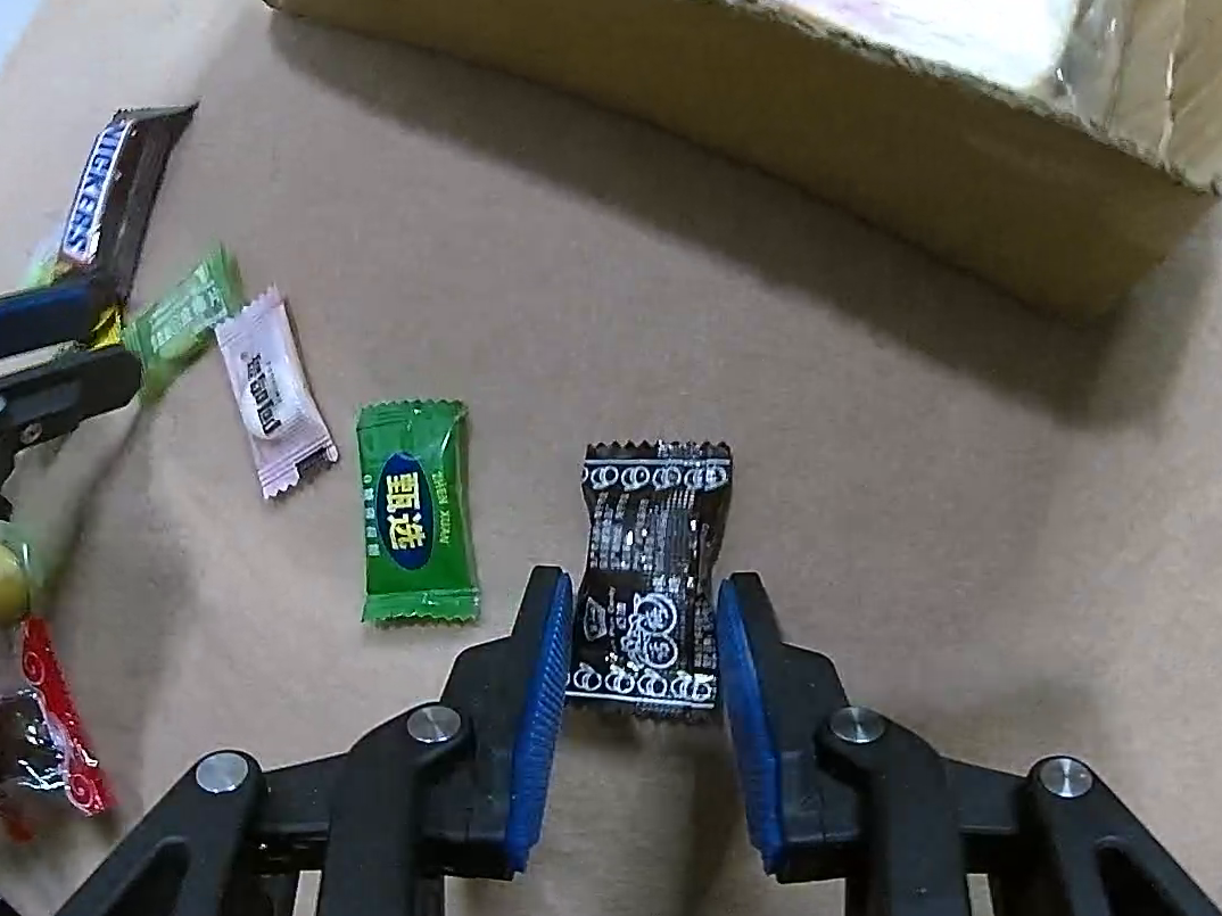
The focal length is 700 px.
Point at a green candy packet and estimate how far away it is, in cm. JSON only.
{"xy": [410, 447], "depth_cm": 13.9}
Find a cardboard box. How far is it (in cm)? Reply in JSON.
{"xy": [1048, 206], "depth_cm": 9.0}
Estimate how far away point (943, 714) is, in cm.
11.6
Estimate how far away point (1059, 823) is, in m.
0.06
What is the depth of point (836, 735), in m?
0.07
